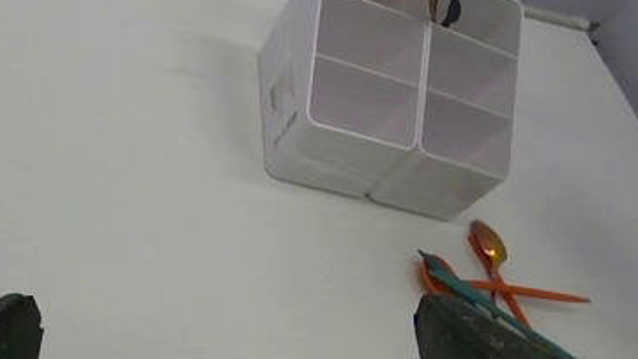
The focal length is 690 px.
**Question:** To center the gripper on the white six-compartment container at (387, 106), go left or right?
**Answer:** right

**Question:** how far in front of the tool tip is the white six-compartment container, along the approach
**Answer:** about 12.8 inches

